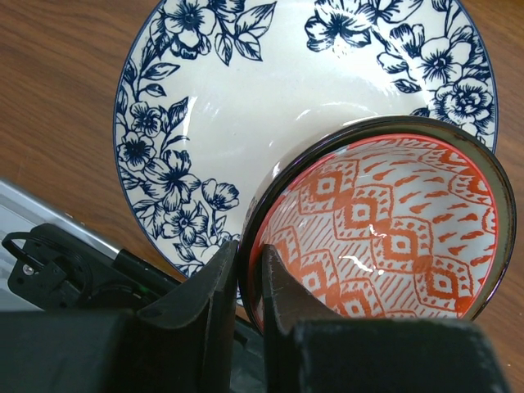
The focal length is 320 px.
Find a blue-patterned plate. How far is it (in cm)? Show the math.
Location: (230, 81)
Edge pixels: (117, 163), (468, 16)
Apparent span = sqrt((468 - 117)**2 + (163 - 16)**2) = 381 px
Real span ~ 20.1 cm
Distance = focal length * real span / apparent span = 320 * 20.1 / 381 = 16.9 cm
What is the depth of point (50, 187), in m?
0.26
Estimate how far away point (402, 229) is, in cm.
16.6
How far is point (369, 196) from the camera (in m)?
0.16
